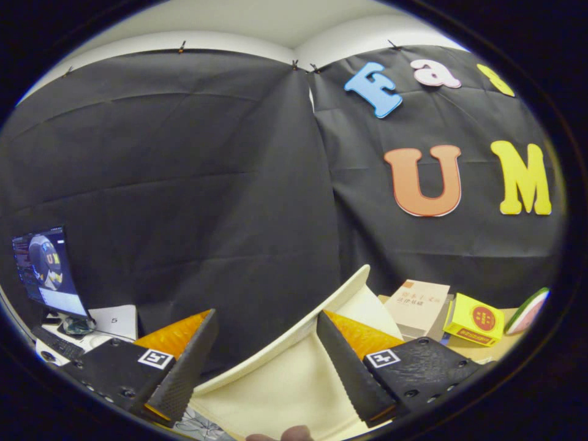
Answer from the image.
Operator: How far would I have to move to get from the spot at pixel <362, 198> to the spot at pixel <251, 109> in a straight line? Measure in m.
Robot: 0.678 m
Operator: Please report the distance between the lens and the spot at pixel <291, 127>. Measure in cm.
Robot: 81.6 cm
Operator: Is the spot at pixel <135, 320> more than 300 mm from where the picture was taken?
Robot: yep
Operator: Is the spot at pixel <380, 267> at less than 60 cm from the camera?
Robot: nope
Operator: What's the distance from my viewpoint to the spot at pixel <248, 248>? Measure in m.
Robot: 0.737 m
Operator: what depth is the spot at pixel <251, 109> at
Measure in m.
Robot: 0.712 m
